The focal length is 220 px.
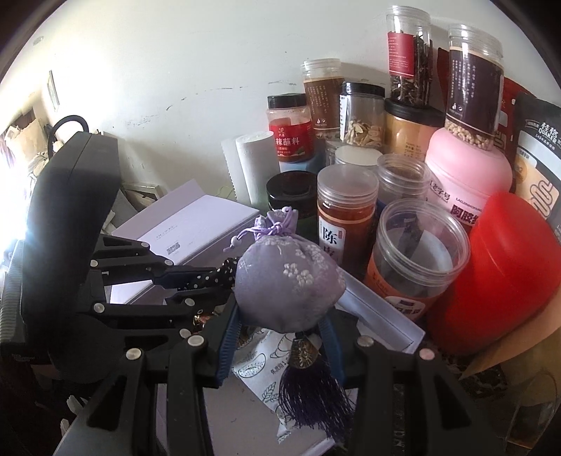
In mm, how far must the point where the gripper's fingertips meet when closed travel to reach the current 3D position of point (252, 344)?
70

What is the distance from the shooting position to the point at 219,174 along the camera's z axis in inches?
20.45

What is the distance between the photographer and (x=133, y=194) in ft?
2.75

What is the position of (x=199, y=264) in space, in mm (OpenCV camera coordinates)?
(-92, 26, 238)

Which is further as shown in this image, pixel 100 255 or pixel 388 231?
pixel 388 231

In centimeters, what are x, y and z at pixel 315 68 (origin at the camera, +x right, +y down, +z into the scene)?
(4.9, -23.1, 21.4)

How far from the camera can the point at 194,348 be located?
0.233 feet

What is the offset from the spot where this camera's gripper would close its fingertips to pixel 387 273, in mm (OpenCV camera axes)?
(86, -12, 26)

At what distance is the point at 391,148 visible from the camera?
0.751 ft

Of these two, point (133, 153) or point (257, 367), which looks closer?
point (257, 367)

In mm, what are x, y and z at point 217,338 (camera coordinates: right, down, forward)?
(-25, 39, 80)

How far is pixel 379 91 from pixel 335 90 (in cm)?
6.1

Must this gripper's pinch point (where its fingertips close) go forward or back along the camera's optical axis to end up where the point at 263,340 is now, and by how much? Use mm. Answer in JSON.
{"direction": "forward", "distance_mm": 37}

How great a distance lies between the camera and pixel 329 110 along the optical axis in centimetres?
24.8

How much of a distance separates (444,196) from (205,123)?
48.1cm

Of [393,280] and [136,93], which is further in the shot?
[136,93]

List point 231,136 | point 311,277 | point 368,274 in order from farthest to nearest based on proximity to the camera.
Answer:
point 231,136 → point 368,274 → point 311,277

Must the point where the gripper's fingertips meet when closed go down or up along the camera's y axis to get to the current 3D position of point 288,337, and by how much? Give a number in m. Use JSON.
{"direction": "down", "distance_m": 0.038}

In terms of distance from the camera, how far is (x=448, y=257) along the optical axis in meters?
0.14

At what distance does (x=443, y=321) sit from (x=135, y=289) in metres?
0.33

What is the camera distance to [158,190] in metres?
0.73

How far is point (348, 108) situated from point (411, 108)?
0.263 ft

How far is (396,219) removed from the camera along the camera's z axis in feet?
0.56

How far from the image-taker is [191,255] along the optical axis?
0.23 m

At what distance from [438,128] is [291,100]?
20.6 centimetres

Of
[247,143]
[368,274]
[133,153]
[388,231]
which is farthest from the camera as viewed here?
[133,153]

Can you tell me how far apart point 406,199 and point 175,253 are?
0.26 meters
